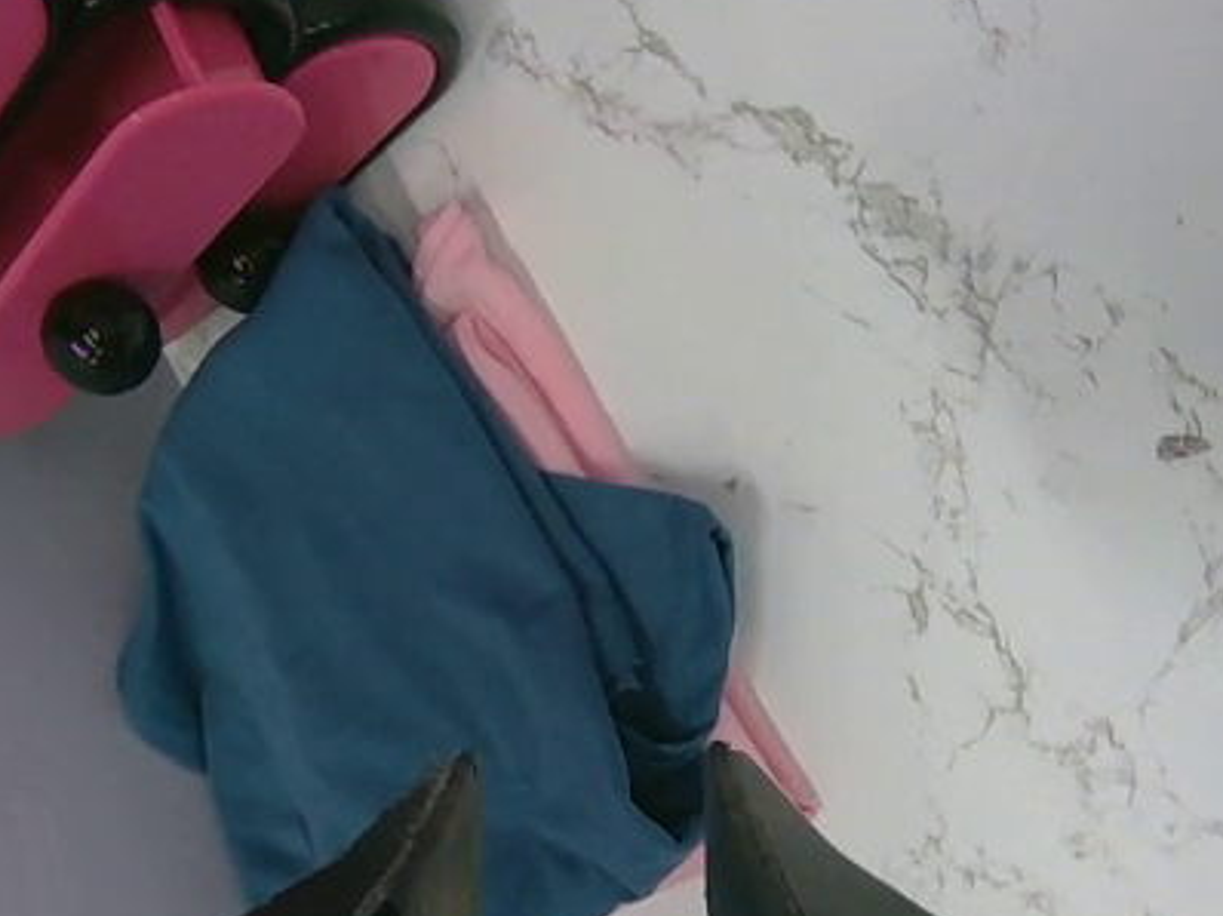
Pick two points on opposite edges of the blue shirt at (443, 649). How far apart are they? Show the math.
Physical span ≈ 21.3 cm
Opposite edges: (233, 330), (616, 910)
Span in the image = √((616 − 233)² + (910 − 330)²) = 695 px
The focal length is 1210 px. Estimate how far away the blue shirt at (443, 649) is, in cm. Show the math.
Distance from the camera = focal length × physical span / span in the image = 1210 × 21.3 / 695 = 37.1 cm
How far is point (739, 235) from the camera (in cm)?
31.0
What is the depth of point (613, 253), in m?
0.33
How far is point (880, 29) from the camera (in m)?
0.28
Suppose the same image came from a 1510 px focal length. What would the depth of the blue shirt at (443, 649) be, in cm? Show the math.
Distance from the camera = focal length × physical span / span in the image = 1510 × 21.3 / 695 = 46.3 cm
